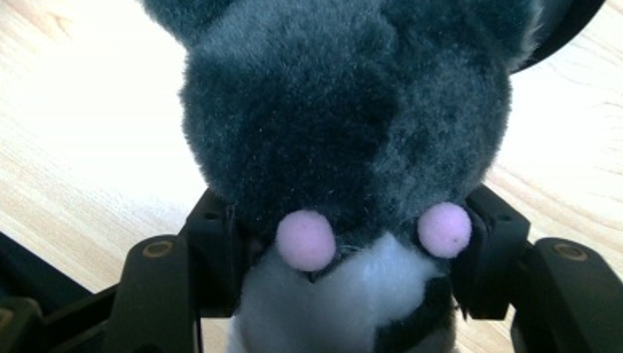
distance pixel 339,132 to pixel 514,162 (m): 0.195
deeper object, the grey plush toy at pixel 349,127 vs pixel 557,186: pixel 557,186
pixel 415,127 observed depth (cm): 6.5
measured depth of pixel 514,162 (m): 0.217
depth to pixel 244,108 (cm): 6.6
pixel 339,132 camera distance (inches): 2.5
